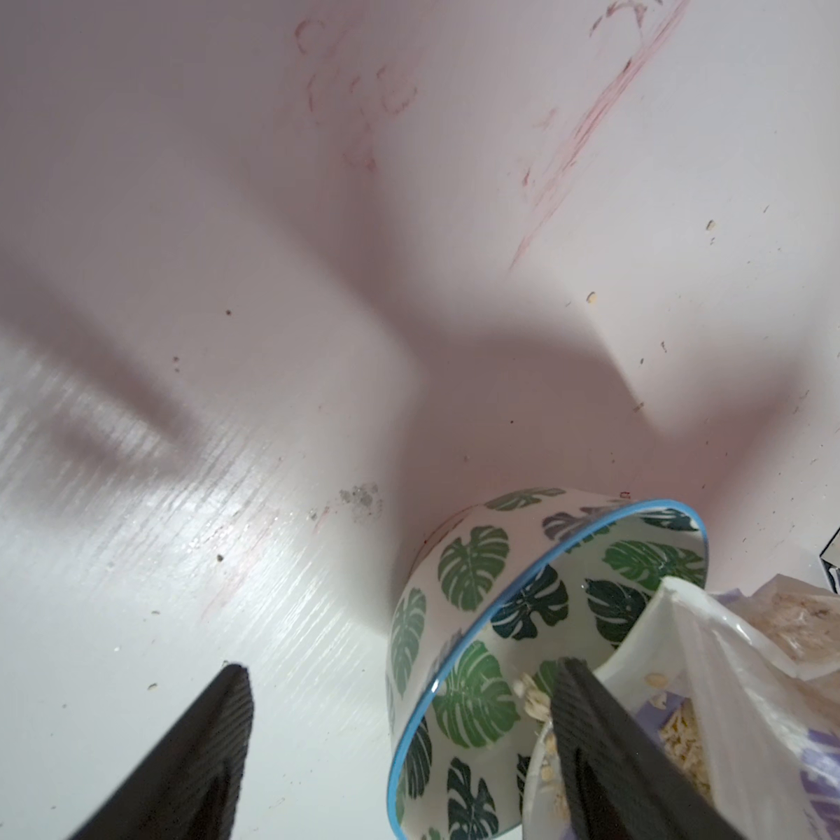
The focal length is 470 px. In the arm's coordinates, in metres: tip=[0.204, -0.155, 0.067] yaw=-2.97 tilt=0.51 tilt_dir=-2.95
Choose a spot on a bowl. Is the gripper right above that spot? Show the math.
Bowl: at (470, 575)
Spot straight below the gripper: (308, 521)
Error right in the picture: about 0.029 m
Error up in the picture: about 0.000 m
Picture right, in the arm's axes = (cos(yaw), sin(yaw)) = (cos(-2.97), sin(-2.97)) = (-0.985, -0.171)
Picture up, in the arm's axes = (-sin(yaw), cos(yaw)) = (0.171, -0.985)
Move = error right * picture right + error up * picture up = 0.029 * (-0.985, -0.171) + 0.000 * (0.171, -0.985) = (-0.029, -0.005) m
Target = tip + move = (0.204, -0.155) + (-0.029, -0.005) = (0.175, -0.160) m
Distance to move = sqrt((-0.029)^2 + (-0.005)^2) = 0.029 m
Lined up (within 0.02 m)? 0.029 >= 0.02, so no
